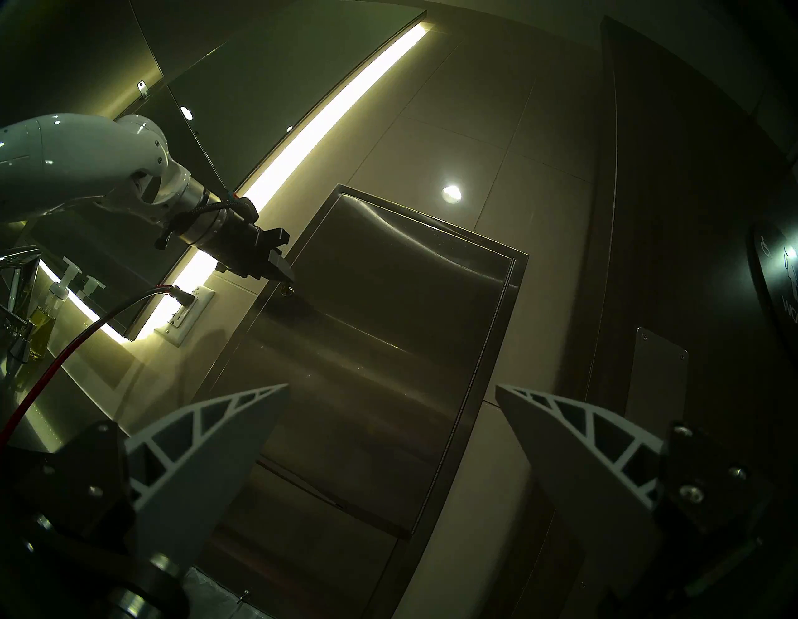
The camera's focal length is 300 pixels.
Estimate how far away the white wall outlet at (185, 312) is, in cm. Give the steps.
Real size ≈ 12.1 cm
Endpoints: (166, 339), (204, 286)
Apparent size = √((204 - 166)² + (339 - 286)²) = 65 px
Distance = focal length × real size / apparent size = 300 × 12.1 / 65 = 55.8 cm
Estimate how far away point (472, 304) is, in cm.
55.0
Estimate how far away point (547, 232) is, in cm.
62.3
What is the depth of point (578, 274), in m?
0.583
